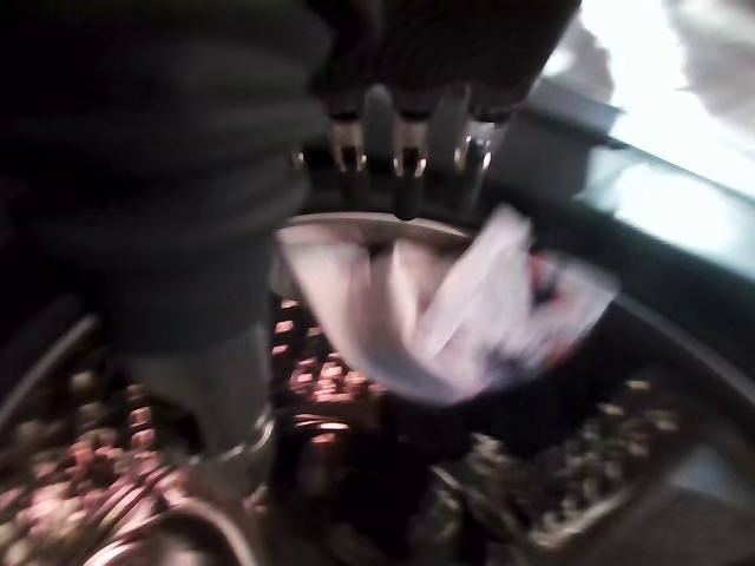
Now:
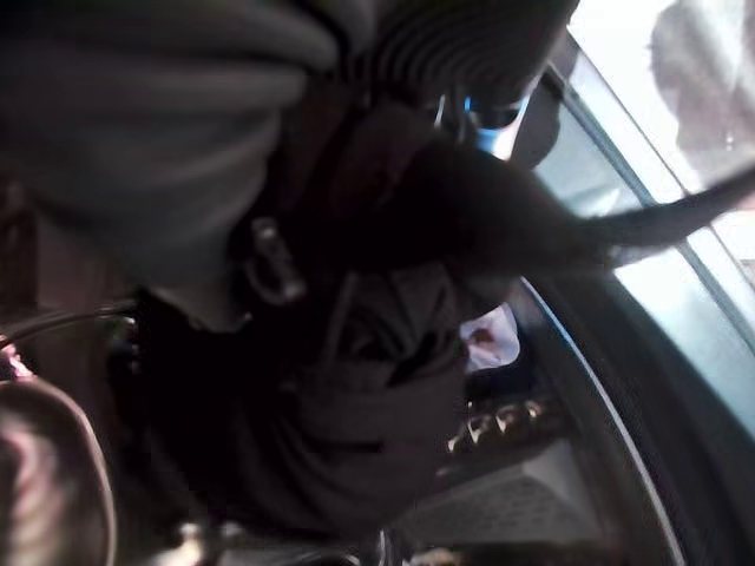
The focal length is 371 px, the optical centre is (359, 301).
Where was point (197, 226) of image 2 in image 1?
on the gripper
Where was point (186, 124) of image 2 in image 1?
on the gripper
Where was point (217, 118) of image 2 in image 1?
on the gripper
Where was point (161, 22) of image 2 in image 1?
on the gripper
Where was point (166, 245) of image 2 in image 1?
on the gripper
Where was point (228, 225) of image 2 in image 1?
on the gripper
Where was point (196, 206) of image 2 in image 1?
on the gripper
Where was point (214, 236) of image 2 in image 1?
on the gripper
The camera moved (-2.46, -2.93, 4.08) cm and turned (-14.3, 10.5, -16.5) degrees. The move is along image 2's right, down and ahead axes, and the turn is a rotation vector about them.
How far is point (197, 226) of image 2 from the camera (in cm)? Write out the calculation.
Same point in image 1: it moves with the camera, so can't triangulate
Estimated depth ~ 6.1 cm
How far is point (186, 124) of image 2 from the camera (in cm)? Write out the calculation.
Same point in image 1: it moves with the camera, so can't triangulate
Estimated depth ~ 4.5 cm
